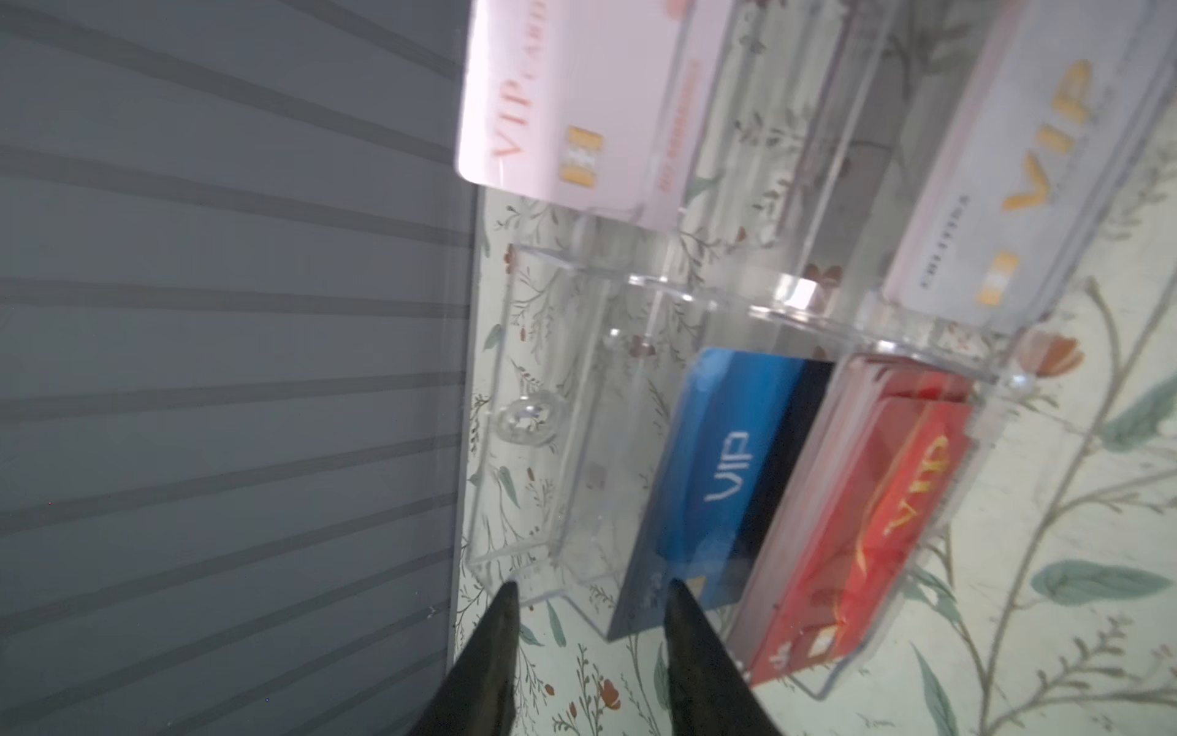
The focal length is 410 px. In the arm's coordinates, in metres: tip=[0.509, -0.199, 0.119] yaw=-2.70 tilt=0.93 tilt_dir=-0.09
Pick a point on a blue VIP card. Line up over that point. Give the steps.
Blue VIP card: at (707, 471)
Where the gripper would land: (670, 560)
Error right in the picture ≈ 0.010 m
Error up in the picture ≈ 0.025 m
Picture right, in the arm's axes = (cos(yaw), sin(yaw)) = (cos(-2.70), sin(-2.70)) = (-0.904, -0.427)
Picture up, in the arm's axes = (-sin(yaw), cos(yaw)) = (0.427, -0.904)
Move = error right × picture right + error up × picture up = 0.010 × (-0.904, -0.427) + 0.025 × (0.427, -0.904) = (0.002, -0.027) m
New position = tip + move = (0.509, -0.199) + (0.002, -0.027) = (0.511, -0.226) m
Length of the move = √(0.002² + (-0.027)²) = 0.027 m
Already lined up (within 0.02 m)? 0.027 ≥ 0.02, so no
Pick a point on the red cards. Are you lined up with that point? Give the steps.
Red cards: at (892, 509)
Where the gripper would land: (670, 560)
Error right in the picture ≈ 0.043 m
Error up in the picture ≈ 0.016 m
Picture right, in the arm's axes = (cos(yaw), sin(yaw)) = (cos(-2.70), sin(-2.70)) = (-0.904, -0.427)
Picture up, in the arm's axes = (-sin(yaw), cos(yaw)) = (0.427, -0.904)
Move = error right × picture right + error up × picture up = 0.043 × (-0.904, -0.427) + 0.016 × (0.427, -0.904) = (-0.032, -0.033) m
New position = tip + move = (0.509, -0.199) + (-0.032, -0.033) = (0.477, -0.232) m
Length of the move = √((-0.032)² + (-0.033)²) = 0.046 m
Lined up (within 0.02 m)? 0.046 ≥ 0.02, so no
